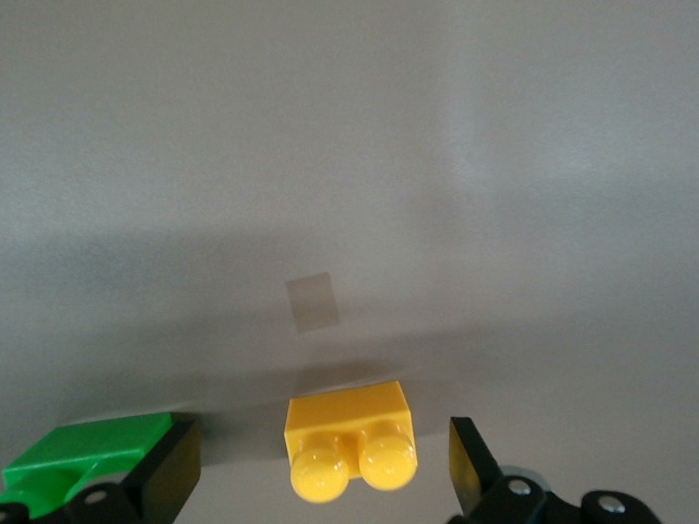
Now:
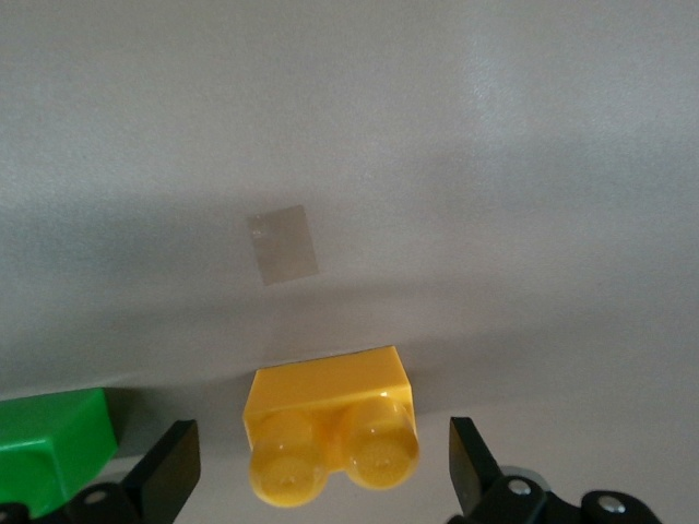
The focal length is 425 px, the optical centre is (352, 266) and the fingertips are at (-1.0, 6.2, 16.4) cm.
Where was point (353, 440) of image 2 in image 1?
[367, 453]
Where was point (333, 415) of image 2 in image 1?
[351, 434]
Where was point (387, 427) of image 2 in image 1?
[392, 442]
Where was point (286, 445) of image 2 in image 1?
[317, 457]
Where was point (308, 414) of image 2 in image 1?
[332, 433]
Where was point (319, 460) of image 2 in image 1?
[342, 468]
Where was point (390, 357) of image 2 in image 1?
[394, 389]
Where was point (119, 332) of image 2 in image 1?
[185, 368]
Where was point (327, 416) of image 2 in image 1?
[346, 435]
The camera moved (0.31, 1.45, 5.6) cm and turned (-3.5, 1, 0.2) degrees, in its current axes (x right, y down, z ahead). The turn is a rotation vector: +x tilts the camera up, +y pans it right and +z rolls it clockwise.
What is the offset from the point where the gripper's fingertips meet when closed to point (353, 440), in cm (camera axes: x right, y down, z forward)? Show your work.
In image 1: (367, 453)
Lens distortion: small
Corrected for the turn = (367, 453) rotated by (3.5, -1, -0.2) degrees = (360, 423)
Shift in y = 423 - 440 = -17 px
Pixels from centre = 423 - 266 = 157 px
Depth = (focal length * move down - pixels from centre * move ahead) / shift = (425 * 1.45 - 157 * 5.6) / (-17) = (616.25 - 879.2) / (-17) = -262.95 / (-17) = 15.5 cm
Right of the camera = (x - centre x) * depth / focal length = (353 - 352) * 15.5 / 425 = 0.0 cm
Down from the camera = (y - centre y) * depth / focal length = (440 - 266) * 15.5 / 425 = 6.3 cm
Offset = (right, down, depth) - fingertips = (0.0, 6.3, 15.5) - (-1.0, 6.2, 16.4) = (1.0, 0.1, -0.9) cm
Is that point where the fingertips would close? yes
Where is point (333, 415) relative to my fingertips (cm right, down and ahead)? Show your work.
In image 1: (351, 434)
Lens distortion: small
Corrected for the turn = (351, 434) rotated by (3.5, -1, -0.2) degrees = (344, 405)
Shift in x = 344 - 333 = 11 px
Pixels from centre = 344 - 352 = -8 px
Depth = (focal length * move right - pixels from centre * move ahead) / shift = (425 * 0.31 - (-8) * 5.6) / 11 = (131.75 - (-44.8)) / 11 = 176.55 / 11 = 16.1 cm
Right of the camera = (x - centre x) * depth / focal length = (333 - 352) * 16.1 / 425 = -0.7 cm
Down from the camera = (y - centre y) * depth / focal length = (415 - 266) * 16.1 / 425 = 5.6 cm
Offset = (right, down, depth) - fingertips = (-0.7, 5.6, 16.1) - (-1.0, 6.2, 16.4) = (0.3, -0.6, -0.3) cm
Is that point where the fingertips would close? yes
